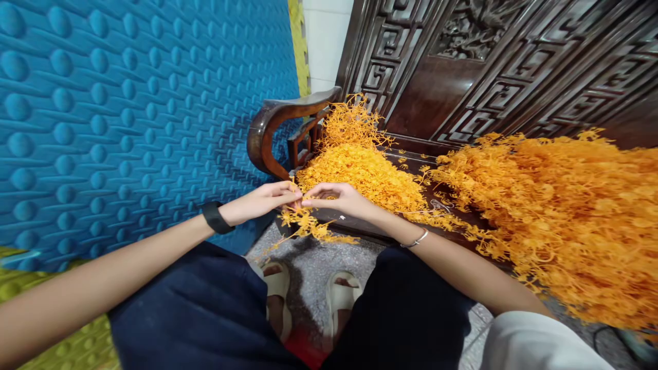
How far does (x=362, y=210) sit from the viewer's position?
235 mm

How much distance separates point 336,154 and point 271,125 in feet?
0.730

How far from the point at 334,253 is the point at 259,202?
21.30 inches

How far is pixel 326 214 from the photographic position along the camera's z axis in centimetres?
38.9

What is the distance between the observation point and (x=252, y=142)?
0.232 meters

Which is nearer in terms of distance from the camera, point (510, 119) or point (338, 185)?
point (338, 185)

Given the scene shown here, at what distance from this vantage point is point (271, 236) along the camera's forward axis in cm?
65.7

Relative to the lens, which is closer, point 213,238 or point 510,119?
point 213,238

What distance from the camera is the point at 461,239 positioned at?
1.235ft

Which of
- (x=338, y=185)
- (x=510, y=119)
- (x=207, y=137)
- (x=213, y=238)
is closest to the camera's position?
(x=338, y=185)

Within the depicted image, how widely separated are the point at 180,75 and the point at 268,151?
0.600 ft

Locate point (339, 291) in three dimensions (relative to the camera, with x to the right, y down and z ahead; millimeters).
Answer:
(46, 417, 482)

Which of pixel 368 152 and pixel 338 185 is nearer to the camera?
pixel 338 185

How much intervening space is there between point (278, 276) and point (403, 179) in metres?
0.527

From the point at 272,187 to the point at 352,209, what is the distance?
124 millimetres

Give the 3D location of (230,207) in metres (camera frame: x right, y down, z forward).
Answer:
(-0.116, 0.036, 0.201)

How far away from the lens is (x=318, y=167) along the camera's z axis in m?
0.428

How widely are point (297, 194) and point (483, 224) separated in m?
0.485

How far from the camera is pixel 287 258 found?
0.605 meters

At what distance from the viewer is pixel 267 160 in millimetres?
264

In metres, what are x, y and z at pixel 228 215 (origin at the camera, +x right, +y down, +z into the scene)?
(-0.115, 0.047, 0.195)

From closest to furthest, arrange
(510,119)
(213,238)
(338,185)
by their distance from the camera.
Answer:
(338,185), (213,238), (510,119)

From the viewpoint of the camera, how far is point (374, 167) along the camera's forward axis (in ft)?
1.403
